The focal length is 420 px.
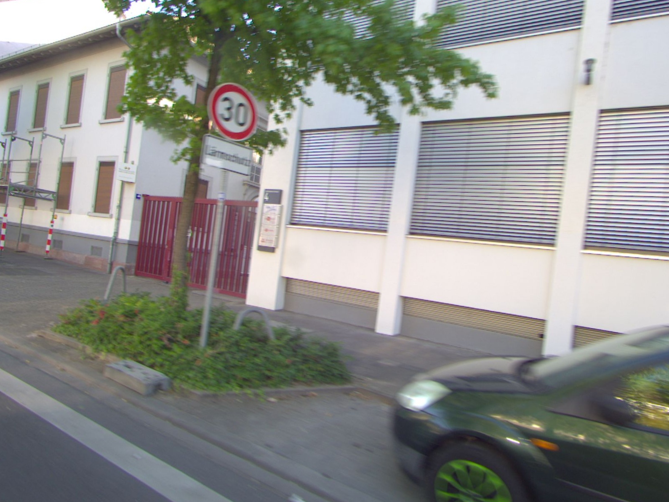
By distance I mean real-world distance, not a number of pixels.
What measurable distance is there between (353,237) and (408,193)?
1562 millimetres

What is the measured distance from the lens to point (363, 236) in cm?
913

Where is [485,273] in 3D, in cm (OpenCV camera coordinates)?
(281, 41, 768)

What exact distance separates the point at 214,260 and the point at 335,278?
4.24 meters

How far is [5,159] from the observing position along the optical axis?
1948 cm

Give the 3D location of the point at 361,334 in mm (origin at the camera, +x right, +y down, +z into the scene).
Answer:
(561, 1650, 8457)

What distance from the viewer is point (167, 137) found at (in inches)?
213

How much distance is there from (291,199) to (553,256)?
5.96 m

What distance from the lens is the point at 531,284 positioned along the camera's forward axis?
7.24 meters

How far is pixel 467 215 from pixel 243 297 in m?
6.26

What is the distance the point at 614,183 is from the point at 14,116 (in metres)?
23.5

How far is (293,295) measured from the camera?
1031 cm

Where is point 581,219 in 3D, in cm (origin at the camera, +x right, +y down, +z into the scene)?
(411, -51, 684)

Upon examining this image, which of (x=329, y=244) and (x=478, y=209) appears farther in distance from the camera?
(x=329, y=244)

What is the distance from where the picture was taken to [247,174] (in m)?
4.80

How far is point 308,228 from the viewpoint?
32.6 ft

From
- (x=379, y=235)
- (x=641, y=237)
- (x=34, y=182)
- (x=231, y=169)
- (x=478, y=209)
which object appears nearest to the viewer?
(x=231, y=169)

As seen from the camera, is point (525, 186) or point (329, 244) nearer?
point (525, 186)

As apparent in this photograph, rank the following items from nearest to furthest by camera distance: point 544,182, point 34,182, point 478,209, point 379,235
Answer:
point 544,182 → point 478,209 → point 379,235 → point 34,182

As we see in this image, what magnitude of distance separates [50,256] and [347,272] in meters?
13.5

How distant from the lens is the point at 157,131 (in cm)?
626

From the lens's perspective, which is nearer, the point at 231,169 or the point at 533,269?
the point at 231,169

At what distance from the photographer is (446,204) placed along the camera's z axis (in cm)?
827
